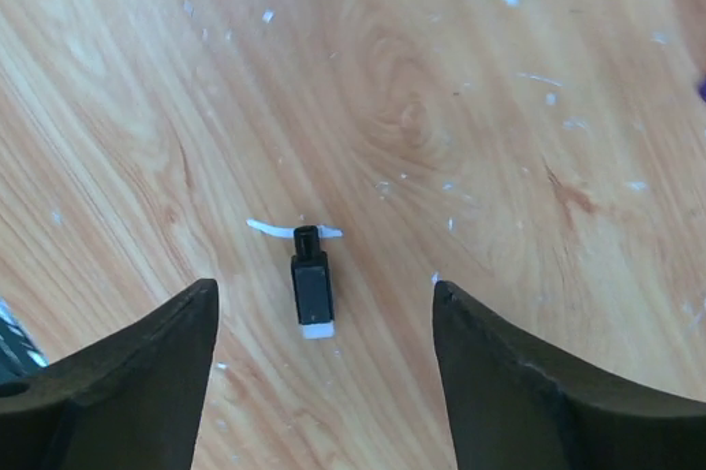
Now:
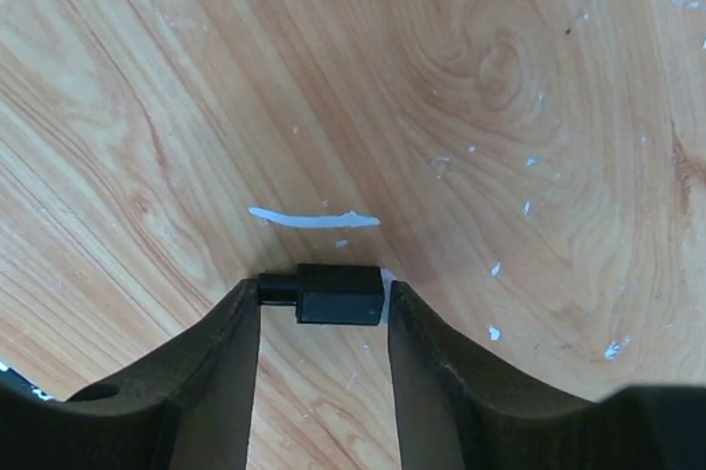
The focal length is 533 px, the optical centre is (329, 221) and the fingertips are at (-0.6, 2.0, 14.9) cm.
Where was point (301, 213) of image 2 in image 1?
[284, 225]
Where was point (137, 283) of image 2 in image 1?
[159, 283]
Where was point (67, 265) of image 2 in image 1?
[110, 266]
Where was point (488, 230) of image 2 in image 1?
[424, 242]
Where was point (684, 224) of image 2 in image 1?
[574, 240]
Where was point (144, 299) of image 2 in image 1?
[162, 297]
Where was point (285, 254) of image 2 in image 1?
[272, 260]
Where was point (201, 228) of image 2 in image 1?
[211, 236]
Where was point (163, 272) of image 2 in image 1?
[179, 273]
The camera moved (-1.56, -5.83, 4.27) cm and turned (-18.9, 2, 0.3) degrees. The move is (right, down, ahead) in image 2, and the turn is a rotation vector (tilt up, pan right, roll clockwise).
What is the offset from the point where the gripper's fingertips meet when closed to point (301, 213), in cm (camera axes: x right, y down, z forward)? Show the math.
Match in image 1: (284, 225)
Lens distortion: small
Without the rotation = (284, 225) rotated by (18.9, -2, -0.3) degrees = (262, 43)
Disparity in y = 43 - 213 = -170 px
Pixels from centre = 43 - 221 = -178 px
Depth = (focal length * move down - pixels from centre * move ahead) / disparity = (533 * (-5.83) - (-178) * 4.27) / (-170) = (-3107.39 - (-760.06)) / (-170) = -2347.33 / (-170) = 13.8 cm
Right of the camera = (x - centre x) * depth / focal length = (301 - 329) * 13.8 / 533 = -0.7 cm
Down from the camera = (y - centre y) * depth / focal length = (213 - 221) * 13.8 / 533 = -0.2 cm
Offset = (right, down, depth) - fingertips = (-0.7, -0.2, 13.8) - (-0.6, 2.0, 14.9) = (-0.1, -2.2, -1.1) cm
Would the fingertips close on that exact spot? no
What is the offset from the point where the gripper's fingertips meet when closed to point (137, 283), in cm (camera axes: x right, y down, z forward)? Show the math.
Match in image 1: (159, 283)
Lens distortion: small
Without the rotation = (159, 283) rotated by (18.9, -2, -0.3) degrees = (135, 106)
Disparity in y = 106 - 283 = -177 px
Pixels from centre = 106 - 221 = -115 px
Depth = (focal length * move down - pixels from centre * move ahead) / disparity = (533 * (-5.83) - (-115) * 4.27) / (-177) = (-3107.39 - (-491.05)) / (-177) = -2616.34 / (-177) = 14.8 cm
Right of the camera = (x - centre x) * depth / focal length = (137 - 329) * 14.8 / 533 = -5.3 cm
Down from the camera = (y - centre y) * depth / focal length = (283 - 221) * 14.8 / 533 = 1.7 cm
Offset = (right, down, depth) - fingertips = (-5.3, 1.7, 14.8) - (-0.6, 2.0, 14.9) = (-4.7, -0.3, -0.1) cm
Would the fingertips close on that exact spot? maybe
